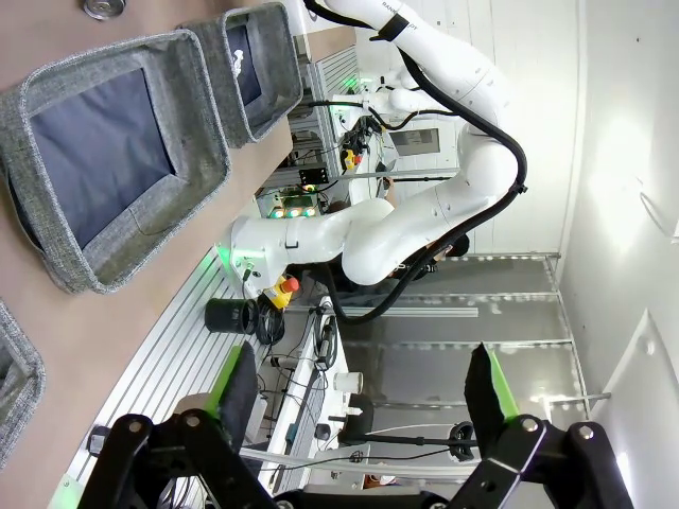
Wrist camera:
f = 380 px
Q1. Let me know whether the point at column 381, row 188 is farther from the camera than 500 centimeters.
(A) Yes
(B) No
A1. (B) No

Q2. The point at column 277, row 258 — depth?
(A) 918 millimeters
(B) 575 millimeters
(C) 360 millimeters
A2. (A) 918 millimeters

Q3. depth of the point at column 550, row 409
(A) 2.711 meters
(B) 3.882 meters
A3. (A) 2.711 meters

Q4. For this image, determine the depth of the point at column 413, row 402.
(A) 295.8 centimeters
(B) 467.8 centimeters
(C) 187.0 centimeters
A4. (A) 295.8 centimeters

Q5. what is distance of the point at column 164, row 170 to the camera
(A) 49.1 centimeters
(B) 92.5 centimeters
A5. (A) 49.1 centimeters

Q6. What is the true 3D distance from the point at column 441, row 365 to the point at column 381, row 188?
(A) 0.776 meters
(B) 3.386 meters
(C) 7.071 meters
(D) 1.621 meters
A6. (D) 1.621 meters

